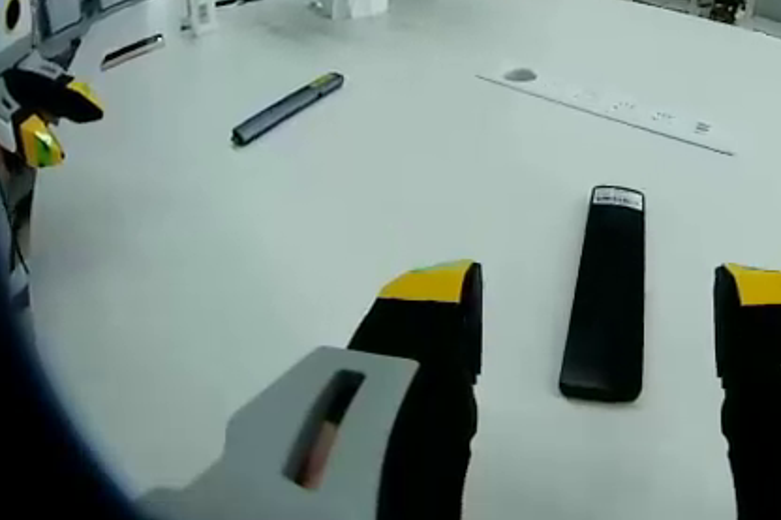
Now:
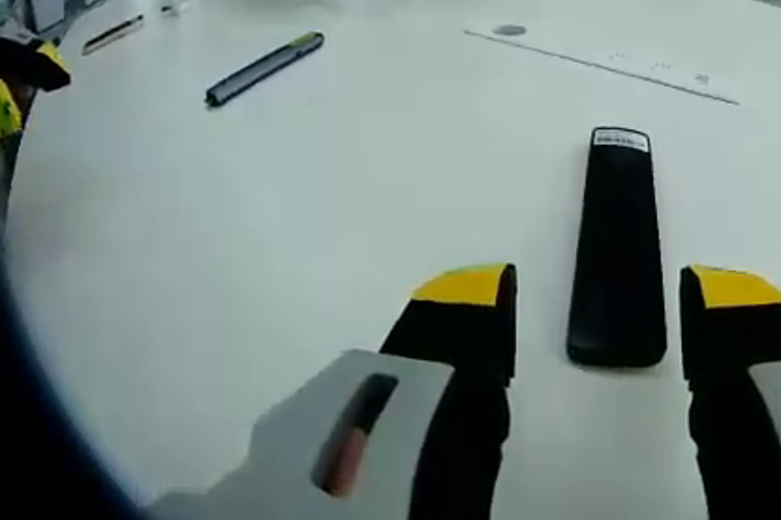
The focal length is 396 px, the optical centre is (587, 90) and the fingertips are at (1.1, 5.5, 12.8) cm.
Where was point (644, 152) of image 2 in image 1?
[639, 211]
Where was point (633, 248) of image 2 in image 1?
[624, 296]
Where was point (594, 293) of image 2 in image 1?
[585, 335]
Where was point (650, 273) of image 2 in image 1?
[635, 321]
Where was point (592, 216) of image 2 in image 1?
[587, 271]
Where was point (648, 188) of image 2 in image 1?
[640, 246]
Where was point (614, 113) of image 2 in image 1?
[613, 169]
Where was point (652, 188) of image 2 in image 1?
[643, 247]
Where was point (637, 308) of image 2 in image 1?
[619, 354]
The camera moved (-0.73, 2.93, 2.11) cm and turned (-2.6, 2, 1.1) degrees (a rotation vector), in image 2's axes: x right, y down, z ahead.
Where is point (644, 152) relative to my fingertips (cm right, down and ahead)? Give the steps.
In image 1: (639, 211)
Lens distortion: too large to triangulate
Estimated depth ~ 22.7 cm
Right of the camera = (x - centre x) * depth / focal length = (644 - 587) * 22.7 / 396 = 3.3 cm
Down from the camera = (y - centre y) * depth / focal length = (152 - 90) * 22.7 / 396 = 3.6 cm
From the fingertips = (right, down, depth) - fingertips = (3.3, 3.6, 22.7) - (1.1, 5.5, 12.8) = (2.2, -1.9, 9.9) cm
Between the fingers? no
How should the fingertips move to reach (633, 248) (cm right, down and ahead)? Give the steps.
In image 1: (624, 296)
Lens distortion: too large to triangulate
Estimated depth ~ 16.4 cm
Right of the camera ~ 2.0 cm
Down from the camera ~ 7.0 cm
From the fingertips = (right, down, depth) - fingertips = (2.0, 7.0, 16.4) - (1.1, 5.5, 12.8) = (0.9, 1.5, 3.6) cm
Between the fingers? no
